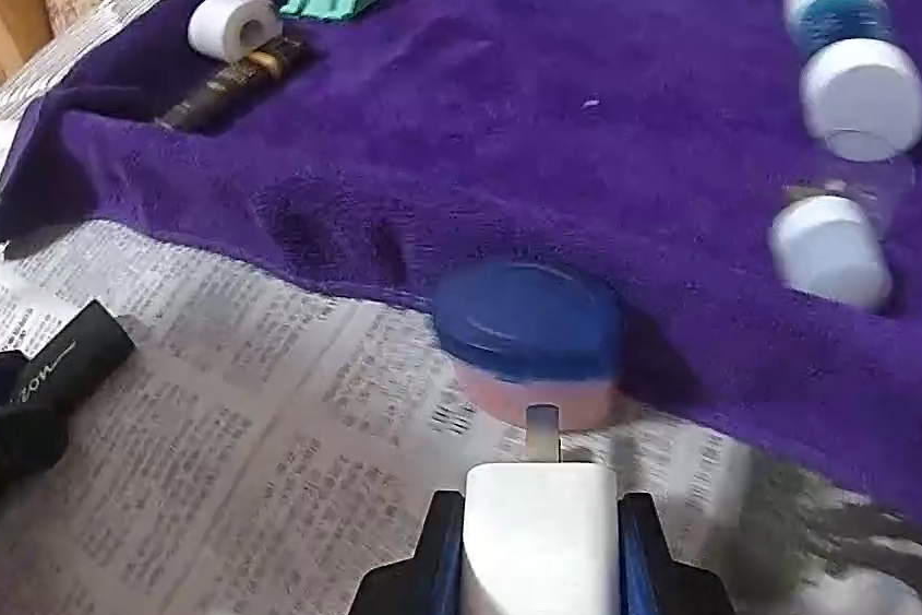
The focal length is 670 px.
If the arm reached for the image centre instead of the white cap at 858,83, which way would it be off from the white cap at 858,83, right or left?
left
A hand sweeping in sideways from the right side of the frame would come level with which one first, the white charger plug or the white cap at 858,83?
the white cap
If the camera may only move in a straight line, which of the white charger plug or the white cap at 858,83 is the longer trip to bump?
the white cap
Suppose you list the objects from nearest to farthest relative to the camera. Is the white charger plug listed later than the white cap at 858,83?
no
